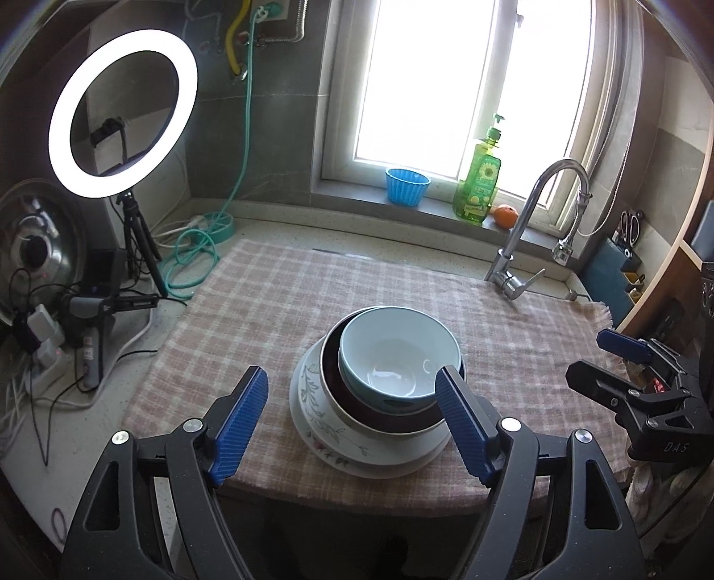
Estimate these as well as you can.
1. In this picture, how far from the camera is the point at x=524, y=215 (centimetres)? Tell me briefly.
Roughly 42.6 cm.
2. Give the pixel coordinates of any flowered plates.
x=333, y=440
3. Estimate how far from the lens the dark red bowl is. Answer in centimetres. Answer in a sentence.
Its depth is about 21.6 cm.
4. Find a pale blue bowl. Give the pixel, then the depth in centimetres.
x=400, y=357, 25.6 cm
